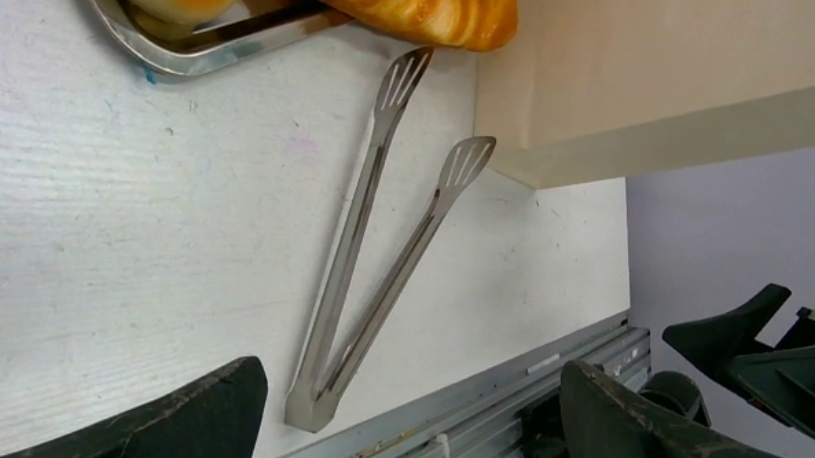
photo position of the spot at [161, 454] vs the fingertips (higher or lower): lower
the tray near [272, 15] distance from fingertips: 26.4 cm
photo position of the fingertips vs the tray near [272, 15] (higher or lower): lower
